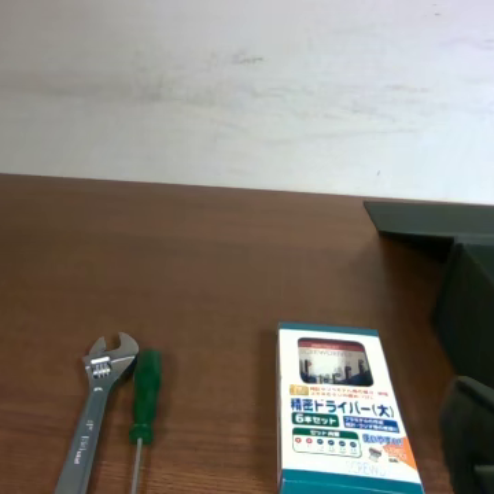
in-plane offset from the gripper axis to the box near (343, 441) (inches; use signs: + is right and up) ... (2.9, -5.6)
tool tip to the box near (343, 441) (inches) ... 7.6
